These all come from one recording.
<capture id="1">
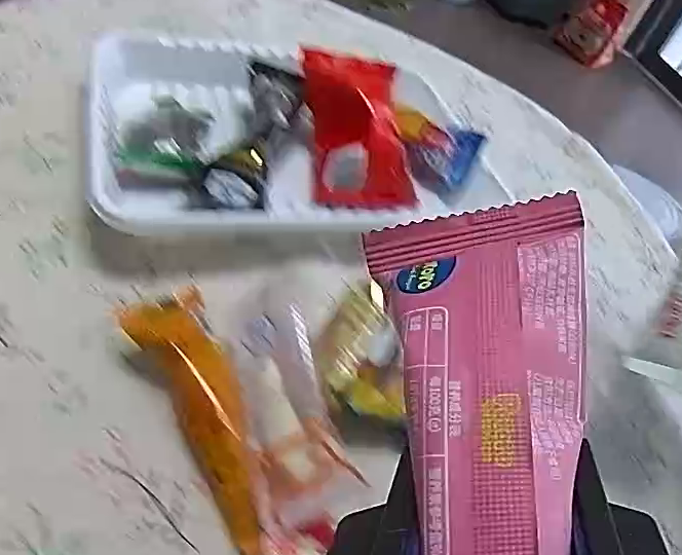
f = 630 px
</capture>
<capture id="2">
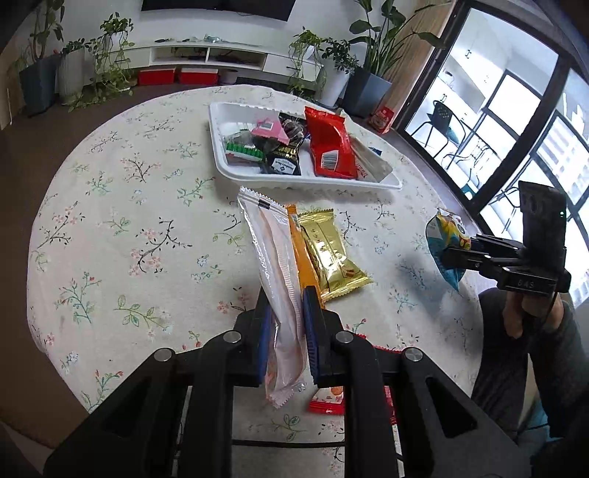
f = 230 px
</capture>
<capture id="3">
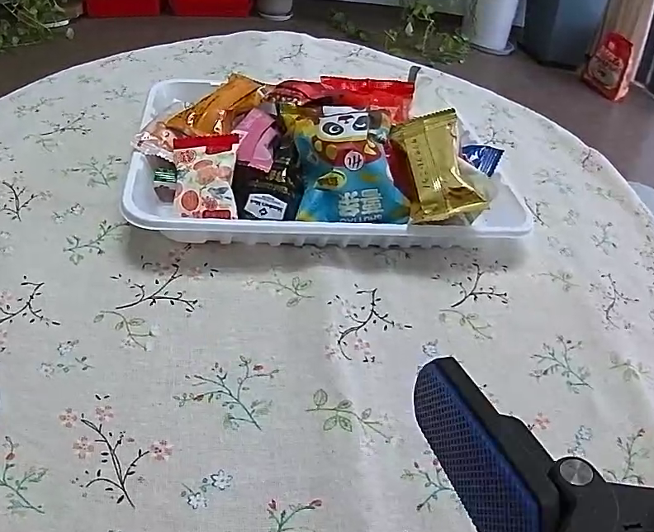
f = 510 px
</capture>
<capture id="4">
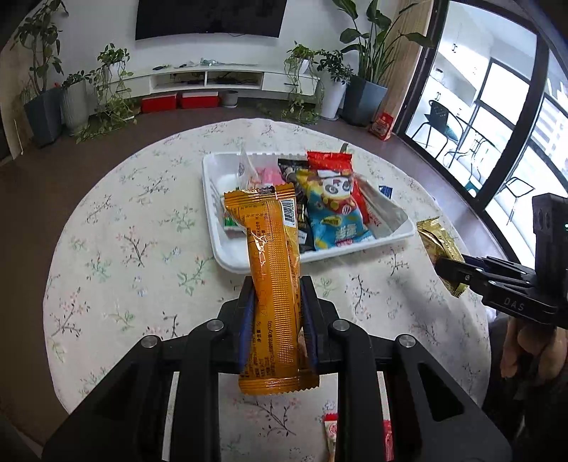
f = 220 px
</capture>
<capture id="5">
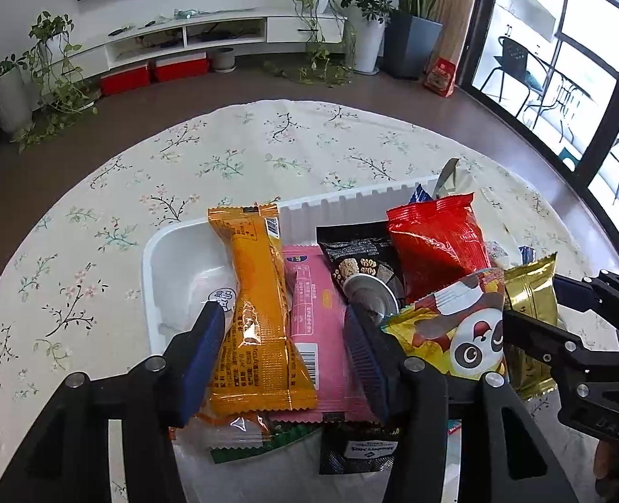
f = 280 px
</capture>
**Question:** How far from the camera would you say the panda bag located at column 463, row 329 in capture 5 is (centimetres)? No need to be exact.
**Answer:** 11 cm

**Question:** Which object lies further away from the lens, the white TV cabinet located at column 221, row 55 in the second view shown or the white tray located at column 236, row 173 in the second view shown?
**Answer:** the white TV cabinet

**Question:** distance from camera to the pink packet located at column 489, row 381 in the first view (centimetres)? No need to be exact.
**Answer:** 10 cm

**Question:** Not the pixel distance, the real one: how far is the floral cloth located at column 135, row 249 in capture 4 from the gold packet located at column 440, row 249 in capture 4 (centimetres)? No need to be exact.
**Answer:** 32 cm

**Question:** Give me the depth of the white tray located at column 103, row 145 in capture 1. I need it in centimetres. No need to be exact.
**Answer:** 35 cm

